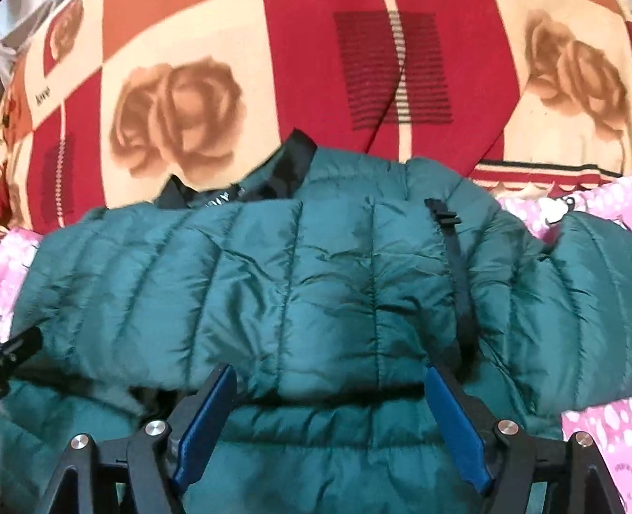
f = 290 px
estimated 3D distance, the black zipper strip near x=458, y=277 to the spot at pixel x=267, y=196 - 163 millimetres.
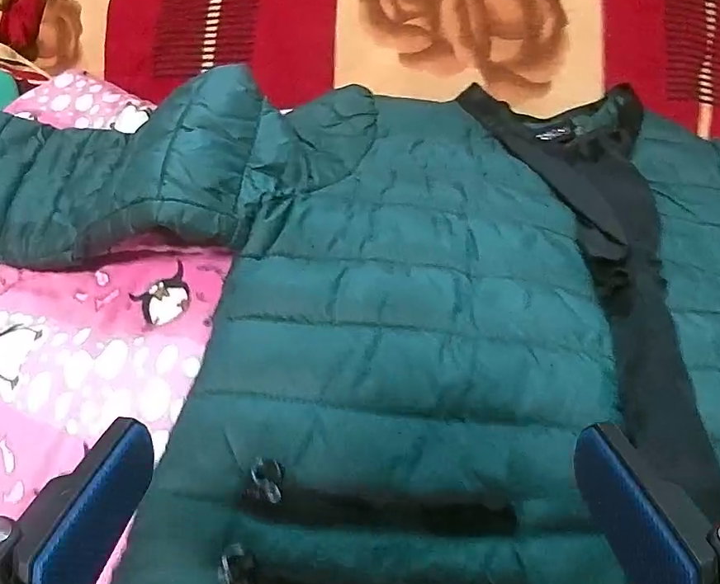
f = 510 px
estimated 3D distance, the spot at pixel x=630, y=430 to the green jacket near x=412, y=327 - 122 millimetres.
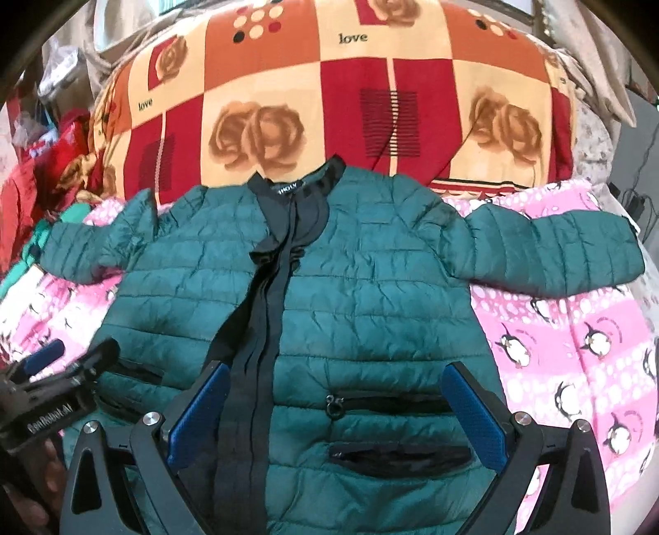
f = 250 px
estimated 3D distance, the jacket near x=370, y=288 to the quilt near x=329, y=103 - 363 millimetres.
